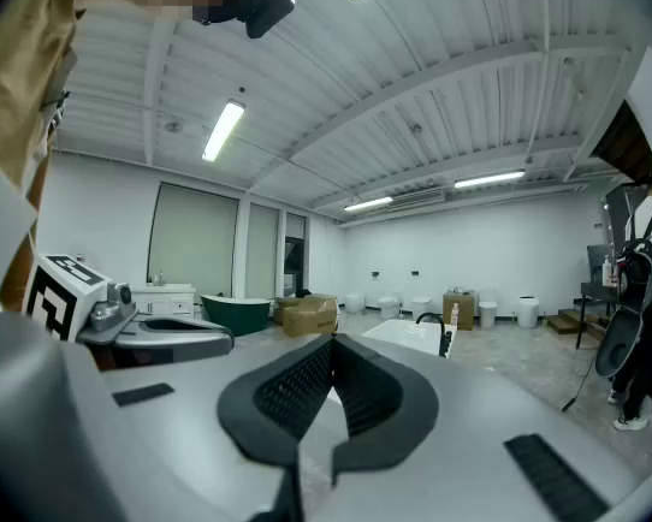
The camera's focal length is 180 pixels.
Next, the distance between the point at (316, 155) and the point at (446, 132). (Unit: feet) Answer: 6.2 ft.
Next, the distance between the point at (273, 248) and the point at (443, 308). (Unit: feet) Answer: 12.5 ft.
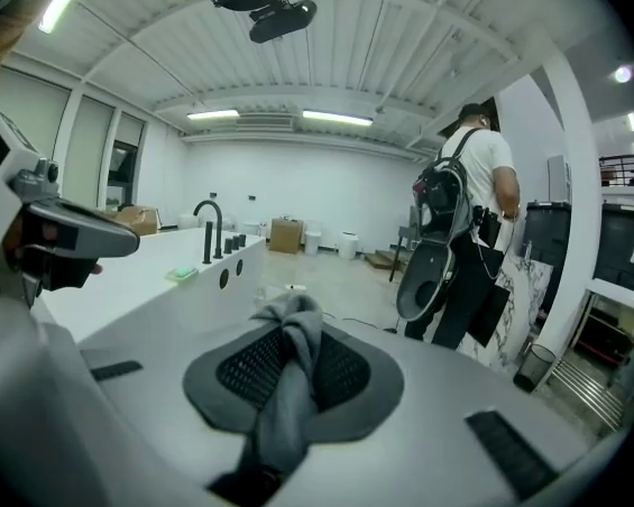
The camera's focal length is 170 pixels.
Next, the distance between the point at (346, 251) and the point at (321, 219). (Unit: feet) Answer: 3.2 ft.
Next, the distance between the point at (394, 176) and the point at (378, 242). (Unit: feet) Answer: 5.4 ft.
